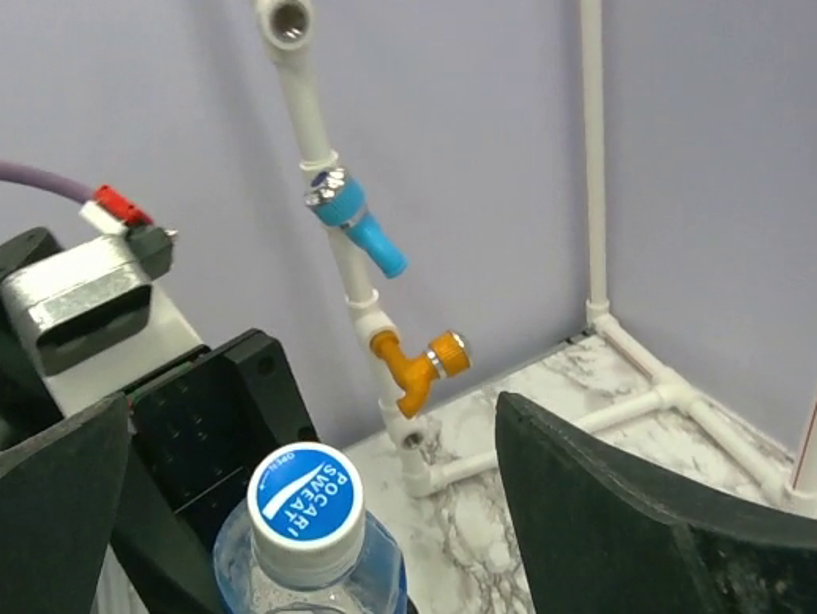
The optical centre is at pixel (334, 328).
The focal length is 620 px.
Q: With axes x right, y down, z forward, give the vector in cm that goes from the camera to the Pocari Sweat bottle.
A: -0.6, 6.2, 15.7
